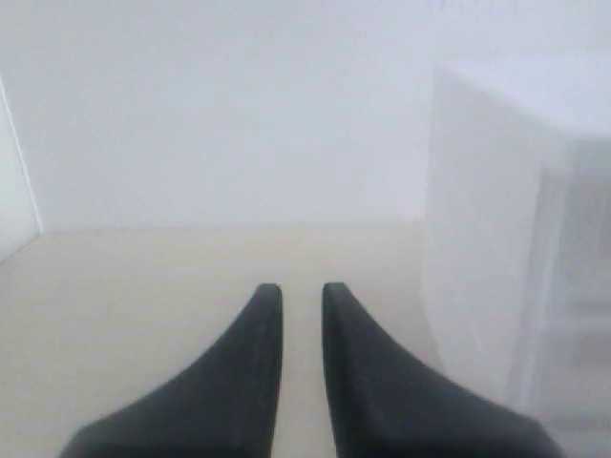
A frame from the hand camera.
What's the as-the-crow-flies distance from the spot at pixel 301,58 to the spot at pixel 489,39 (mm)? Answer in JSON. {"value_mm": 205}
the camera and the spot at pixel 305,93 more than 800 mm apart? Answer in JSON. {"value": false}
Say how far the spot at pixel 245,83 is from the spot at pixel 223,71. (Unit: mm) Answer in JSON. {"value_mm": 28}
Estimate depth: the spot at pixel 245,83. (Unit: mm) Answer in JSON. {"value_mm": 540}
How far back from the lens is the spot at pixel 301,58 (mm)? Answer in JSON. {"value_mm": 527}
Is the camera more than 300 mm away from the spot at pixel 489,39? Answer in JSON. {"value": true}
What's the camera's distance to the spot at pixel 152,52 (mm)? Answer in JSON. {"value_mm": 529}
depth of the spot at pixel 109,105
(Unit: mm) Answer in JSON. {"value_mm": 554}
